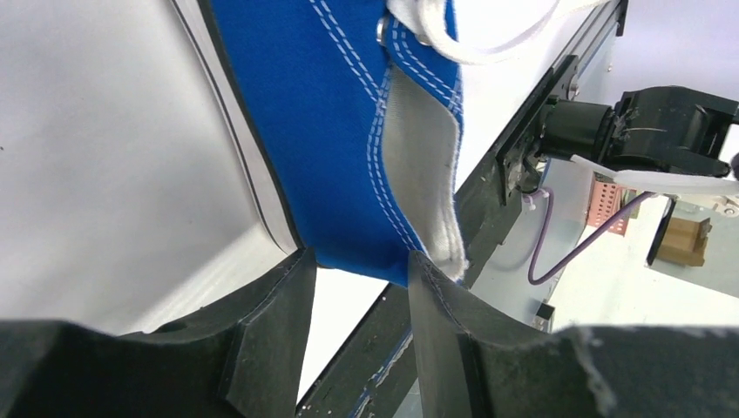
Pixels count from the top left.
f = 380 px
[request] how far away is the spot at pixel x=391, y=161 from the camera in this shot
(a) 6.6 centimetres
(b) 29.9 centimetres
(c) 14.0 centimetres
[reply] (c)
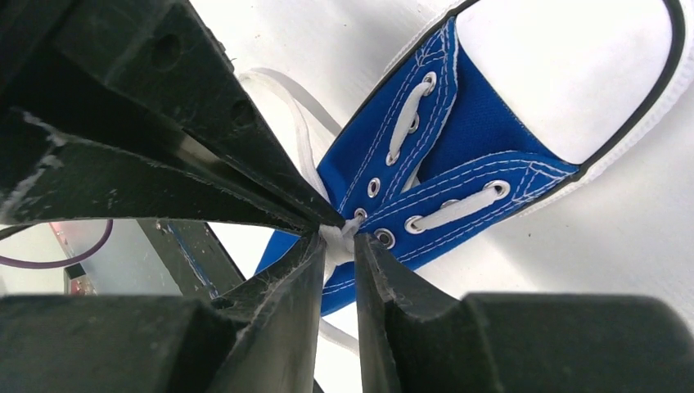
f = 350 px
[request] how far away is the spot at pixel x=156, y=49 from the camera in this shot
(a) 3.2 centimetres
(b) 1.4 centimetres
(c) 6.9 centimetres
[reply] (c)
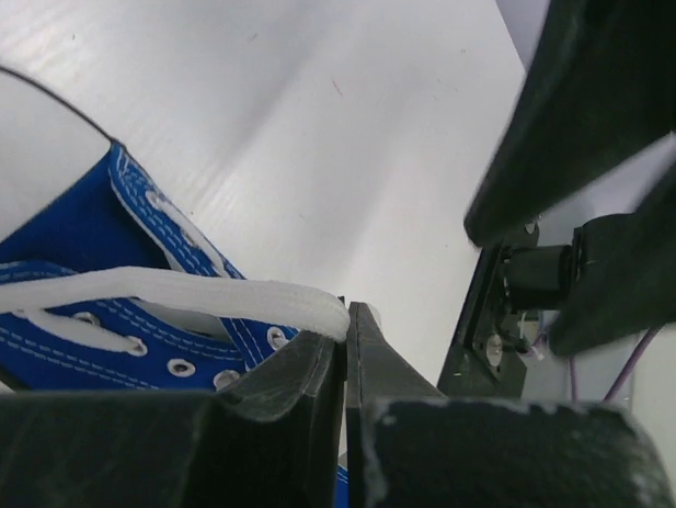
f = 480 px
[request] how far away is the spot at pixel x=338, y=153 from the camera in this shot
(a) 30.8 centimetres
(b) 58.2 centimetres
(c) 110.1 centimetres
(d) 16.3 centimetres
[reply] (a)
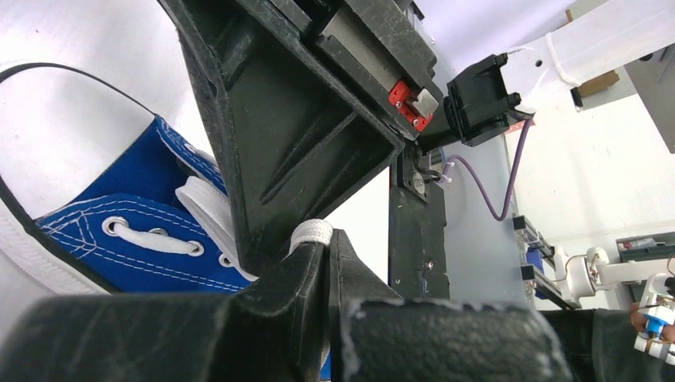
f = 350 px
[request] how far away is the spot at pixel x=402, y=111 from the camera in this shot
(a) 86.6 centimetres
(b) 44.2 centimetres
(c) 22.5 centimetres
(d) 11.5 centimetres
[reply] (d)
